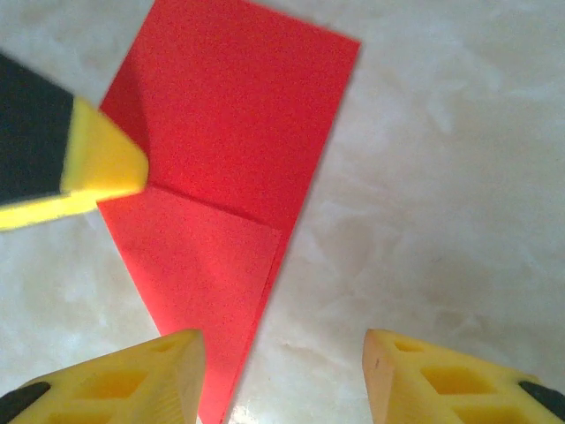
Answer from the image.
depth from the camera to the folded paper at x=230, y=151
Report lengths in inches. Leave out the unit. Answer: 6.6
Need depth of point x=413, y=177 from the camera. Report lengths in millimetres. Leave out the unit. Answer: 151
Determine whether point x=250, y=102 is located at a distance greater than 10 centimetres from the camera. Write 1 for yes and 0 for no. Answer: 1
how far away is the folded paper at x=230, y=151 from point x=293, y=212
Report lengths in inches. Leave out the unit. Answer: 1.7
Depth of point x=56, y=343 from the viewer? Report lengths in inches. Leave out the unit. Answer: 7.5
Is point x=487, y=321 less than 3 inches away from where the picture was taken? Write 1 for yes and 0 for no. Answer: 0
